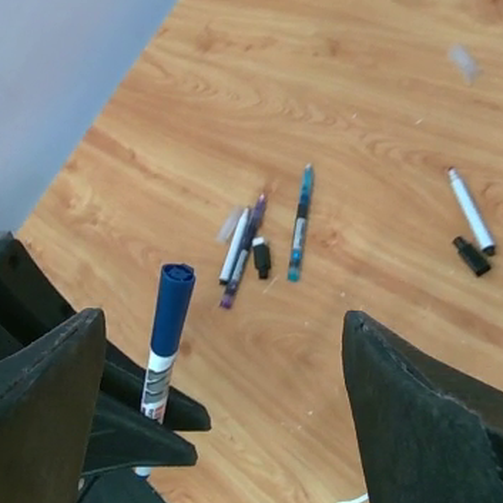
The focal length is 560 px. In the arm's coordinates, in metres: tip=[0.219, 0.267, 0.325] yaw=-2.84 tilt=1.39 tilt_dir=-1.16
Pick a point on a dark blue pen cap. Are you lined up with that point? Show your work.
Dark blue pen cap: pixel (178, 278)
Going straight down, the gripper lands at: (428, 460)
Gap right in the image ≈ -0.022 m
Gap up in the image ≈ 0.026 m
Image right, in the arm's axes = (cos(yaw), sin(yaw)) = (cos(-2.84), sin(-2.84)) = (-0.955, -0.297)
Image up, in the arm's axes = (-sin(yaw), cos(yaw)) = (0.297, -0.955)
Move = gap right × image right + gap up × image up = -0.022 × (-0.955, -0.297) + 0.026 × (0.297, -0.955) = (0.029, -0.018) m
New position = tip + move = (0.219, 0.267) + (0.029, -0.018) = (0.248, 0.249) m
Length of the move = √(0.029² + (-0.018)²) = 0.034 m
Lined up (within 0.02 m)? 0.034 ≥ 0.02, so no
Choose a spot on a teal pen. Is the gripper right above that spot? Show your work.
Teal pen: pixel (298, 240)
Going straight down, the gripper lands at: (428, 460)
Gap right in the image ≈ -0.083 m
Gap up in the image ≈ 0.195 m
Image right, in the arm's axes = (cos(yaw), sin(yaw)) = (cos(-2.84), sin(-2.84)) = (-0.955, -0.297)
Image up, in the arm's axes = (-sin(yaw), cos(yaw)) = (0.297, -0.955)
Move = gap right × image right + gap up × image up = -0.083 × (-0.955, -0.297) + 0.195 × (0.297, -0.955) = (0.137, -0.162) m
New position = tip + move = (0.219, 0.267) + (0.137, -0.162) = (0.356, 0.105) m
Length of the move = √(0.137² + (-0.162)²) = 0.212 m
Lined up (within 0.02 m)? 0.212 ≥ 0.02, so no
